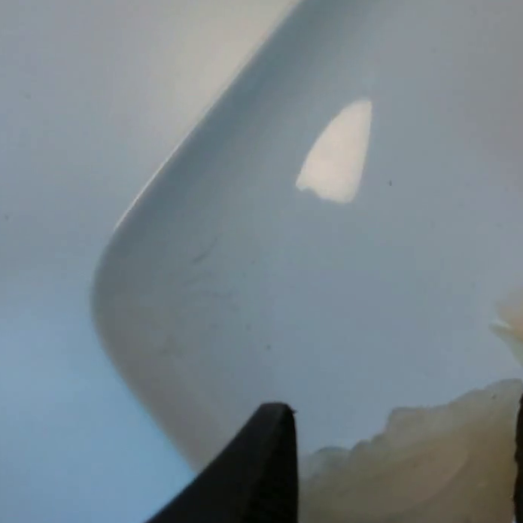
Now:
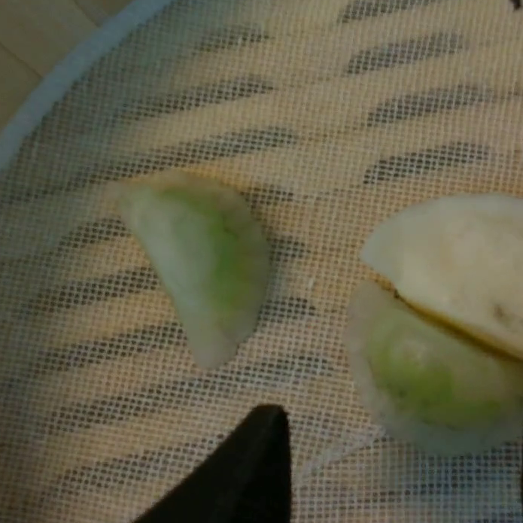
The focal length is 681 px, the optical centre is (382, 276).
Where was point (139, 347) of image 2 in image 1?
out of view
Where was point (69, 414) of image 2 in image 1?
out of view
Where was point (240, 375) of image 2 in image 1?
out of view
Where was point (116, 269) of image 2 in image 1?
out of view
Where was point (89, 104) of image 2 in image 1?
out of view
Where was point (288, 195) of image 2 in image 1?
out of view
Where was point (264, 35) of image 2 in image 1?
out of view
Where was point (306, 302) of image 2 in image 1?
out of view
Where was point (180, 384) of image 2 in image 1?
out of view
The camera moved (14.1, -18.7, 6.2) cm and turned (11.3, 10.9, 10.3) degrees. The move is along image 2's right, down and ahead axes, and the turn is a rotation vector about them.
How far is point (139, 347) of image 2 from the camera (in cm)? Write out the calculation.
In image 1: out of view, so can't triangulate
Estimated depth: about 15.3 cm
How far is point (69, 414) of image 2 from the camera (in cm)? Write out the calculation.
In image 1: out of view, so can't triangulate
Estimated depth: about 15.1 cm
